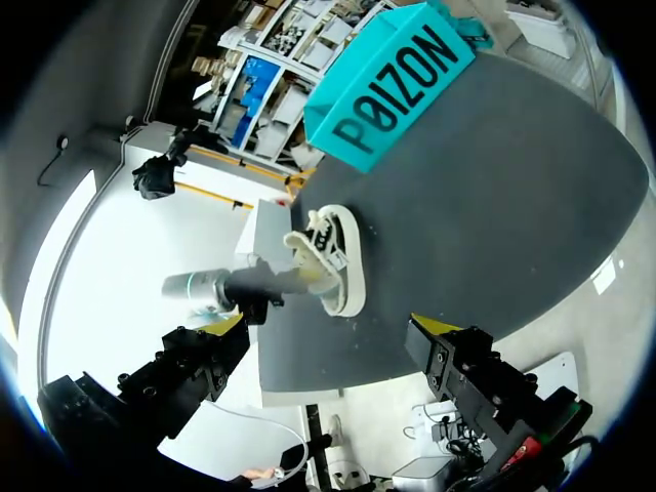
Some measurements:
<question>From the viewpoint of this shot, is the spot at x=448, y=250 under 2 feet away?</question>
<answer>Yep</answer>
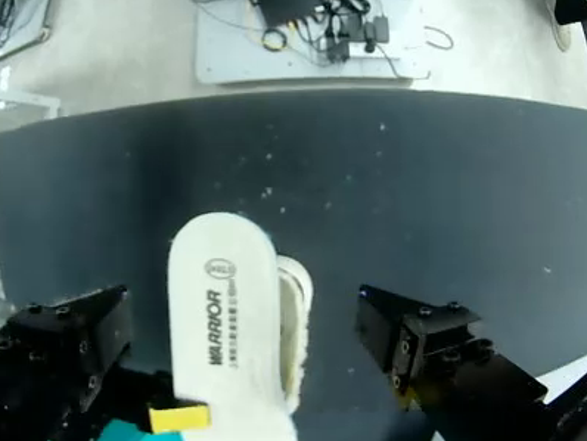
<question>From the viewpoint of this shot, is the spot at x=136, y=363 under 2 feet away?</question>
<answer>Yep</answer>
